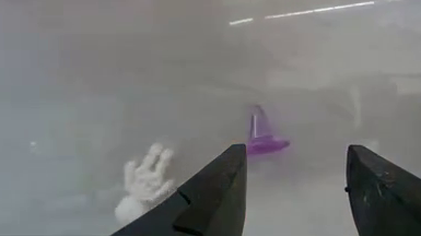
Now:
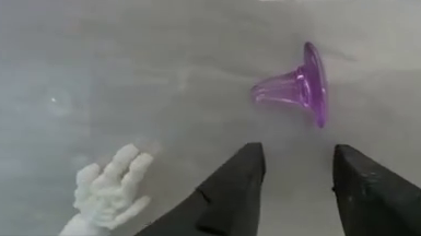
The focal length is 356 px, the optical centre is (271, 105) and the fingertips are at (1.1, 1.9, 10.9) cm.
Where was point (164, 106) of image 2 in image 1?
[178, 114]
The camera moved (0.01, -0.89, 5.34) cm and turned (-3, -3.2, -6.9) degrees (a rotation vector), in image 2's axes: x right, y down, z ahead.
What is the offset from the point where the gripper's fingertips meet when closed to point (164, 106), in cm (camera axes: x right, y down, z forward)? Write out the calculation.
Match in image 1: (178, 114)
Lens distortion: small
Corrected for the turn = (178, 114) rotated by (3, 3.2, 6.9) degrees = (200, 85)
Parallax in x = 200 - 164 = 36 px
Pixels from centre = 200 - 271 = -71 px
Depth = (focal length × move right - pixels from centre × move ahead) / parallax = (356 × 0.01 - (-71) × 5.34) / 36 = (3.56 - (-379.14)) / 36 = 382.7 / 36 = 10.6 cm
Right of the camera = (x - centre x) × depth / focal length = (164 - 271) × 10.6 / 356 = -3.2 cm
Down from the camera = (y - centre y) × depth / focal length = (106 - 105) × 10.6 / 356 = 0.0 cm
From the fingertips = (right, down, depth) - fingertips = (-3.2, 0.0, 10.6) - (1.1, 1.9, 10.9) = (-4.3, -1.9, -0.3) cm
Between the fingers? no
